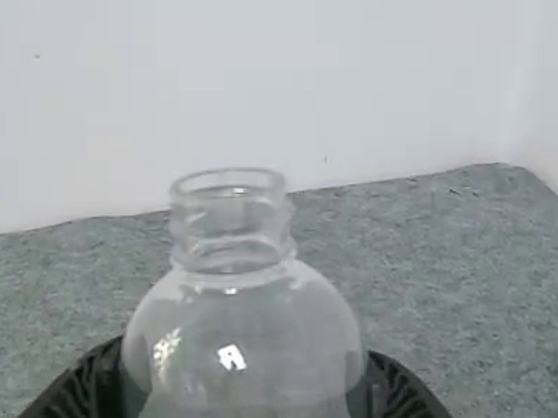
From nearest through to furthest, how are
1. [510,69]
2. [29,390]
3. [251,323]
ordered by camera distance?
[251,323] → [29,390] → [510,69]

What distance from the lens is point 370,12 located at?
545mm

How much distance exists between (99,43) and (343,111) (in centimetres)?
22.2

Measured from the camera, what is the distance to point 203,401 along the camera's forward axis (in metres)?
0.11

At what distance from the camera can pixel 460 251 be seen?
507 millimetres

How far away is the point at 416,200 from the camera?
58.9cm

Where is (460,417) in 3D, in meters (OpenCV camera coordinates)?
(0.097, 0.112, 0.347)

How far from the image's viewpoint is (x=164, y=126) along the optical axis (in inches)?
20.35

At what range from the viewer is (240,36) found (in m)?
0.51

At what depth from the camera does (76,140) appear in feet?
1.62

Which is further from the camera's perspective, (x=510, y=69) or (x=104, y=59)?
(x=510, y=69)

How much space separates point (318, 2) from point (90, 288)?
286 mm

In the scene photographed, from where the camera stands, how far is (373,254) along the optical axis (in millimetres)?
494

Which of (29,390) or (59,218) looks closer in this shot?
(29,390)

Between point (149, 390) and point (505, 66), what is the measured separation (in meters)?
0.60

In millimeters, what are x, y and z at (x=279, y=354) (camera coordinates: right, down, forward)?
(0, 25, 109)

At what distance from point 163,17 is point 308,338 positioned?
0.41m
